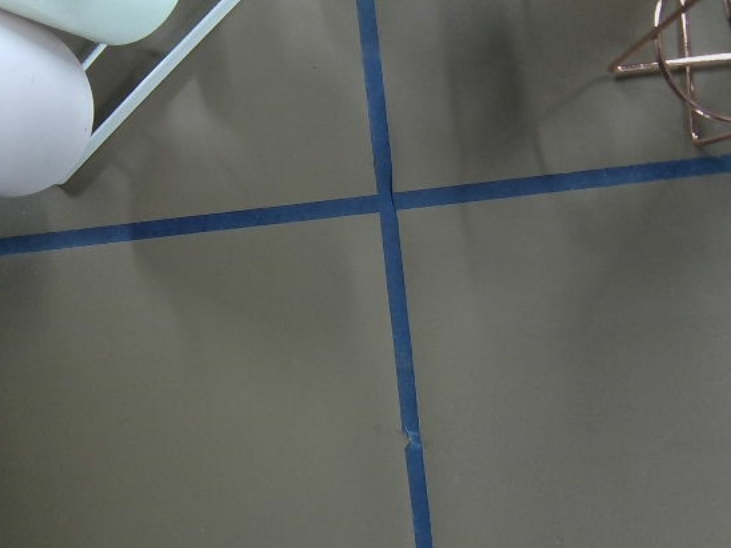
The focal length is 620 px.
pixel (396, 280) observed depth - 35cm
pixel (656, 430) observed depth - 35cm
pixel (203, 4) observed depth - 34cm
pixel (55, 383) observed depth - 36cm
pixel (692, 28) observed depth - 34cm
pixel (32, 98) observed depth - 22cm
